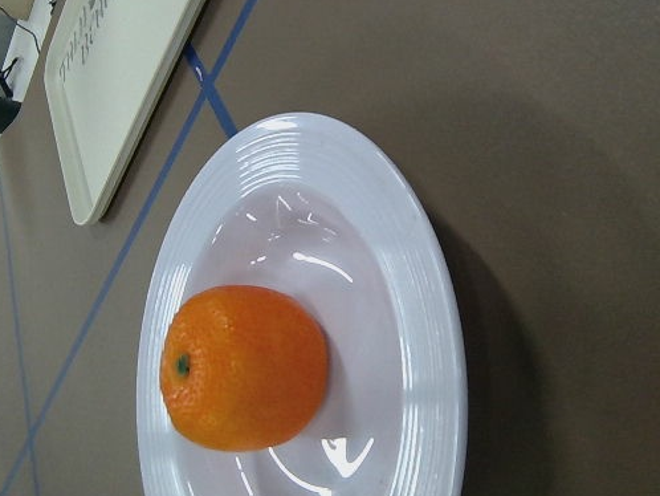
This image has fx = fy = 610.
Is it the case that point x=259, y=81 is closer to the camera than point x=456, y=368? Write 1 for yes and 0 for no. 0
Does the camera see point x=451, y=349 from a shorter distance than point x=495, y=410? Write 1 for yes and 0 for no. 1
What's the range from the camera to point x=404, y=57 in cm? 25.8 cm.
how far apart point x=456, y=368 and point x=259, y=81
[cm] 22.6 cm.
Estimate the camera's range to point x=184, y=84. [cm] 41.9 cm.
How much distance lies between point x=404, y=57 and point x=495, y=410, point to point in cm? 14.7 cm.
Estimate the true distance between point x=374, y=447 and point x=184, y=84. [cm] 28.7 cm.
How far does point x=374, y=447 lie from the point of view of this shot in cm? 23.6 cm.
